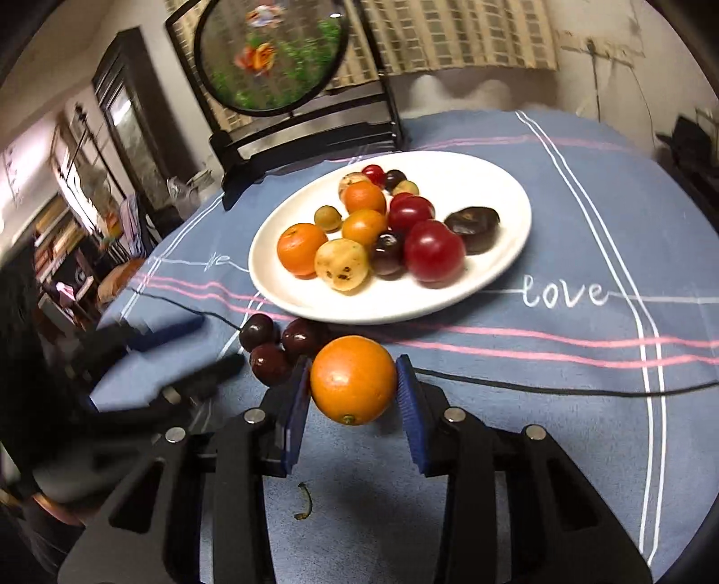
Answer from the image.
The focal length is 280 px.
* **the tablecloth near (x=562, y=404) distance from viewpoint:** 10.7 centimetres.
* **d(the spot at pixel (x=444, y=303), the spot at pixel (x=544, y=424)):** 8.7 centimetres.
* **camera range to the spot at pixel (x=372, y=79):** 70.1 centimetres.
